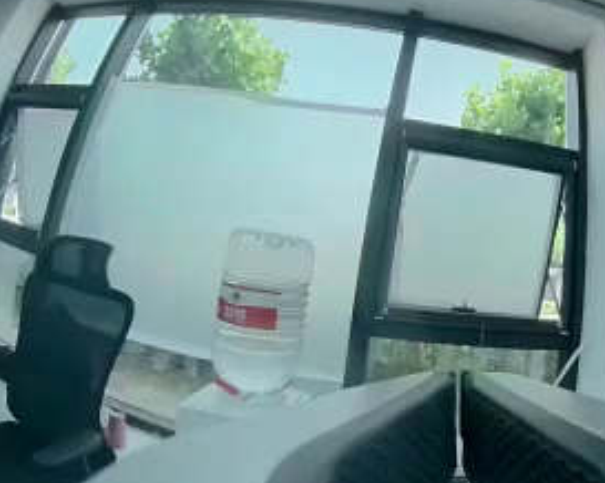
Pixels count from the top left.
Give me the range from the camera to the spot at pixel (x=182, y=284). Its depth is about 184 cm.
From where this photo was taken, how far away is the spot at pixel (x=216, y=397)? I'd say 100 cm.
Please identify which of the spot at pixel (x=541, y=331) and the spot at pixel (x=468, y=204) is nearest the camera. It's the spot at pixel (x=541, y=331).
Report the depth value at the spot at pixel (x=200, y=91). About 195 cm from the camera.
